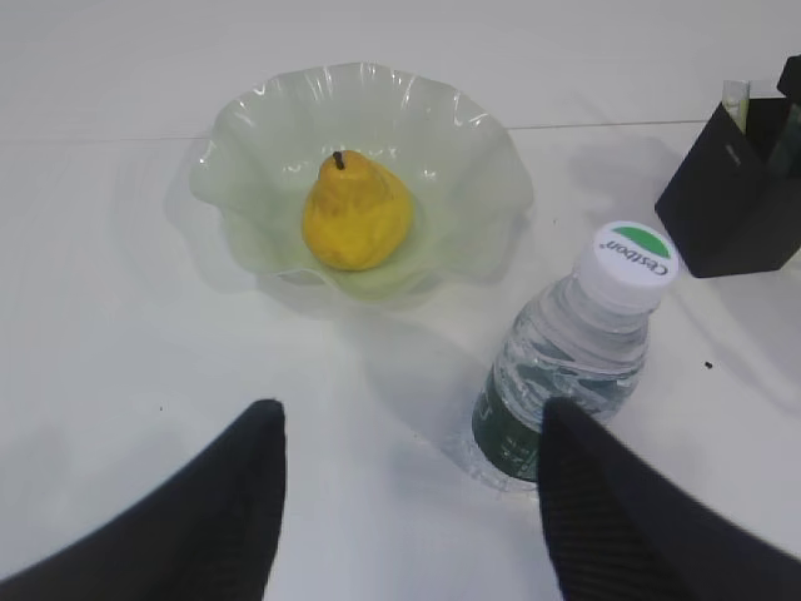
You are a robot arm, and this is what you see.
The arm's lateral step to align the jaws with the yellow pear is 29 millimetres to the left.
Distance from the claw tips to the bottle at (577, 343) is estimated at 138 millimetres.
In the gripper frame, the vertical correction needed to align with the pale green plate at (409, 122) is 20 millimetres up.
Along the gripper's pointing direction, the yellow pear lies ahead of the fingertips by 261 millimetres.
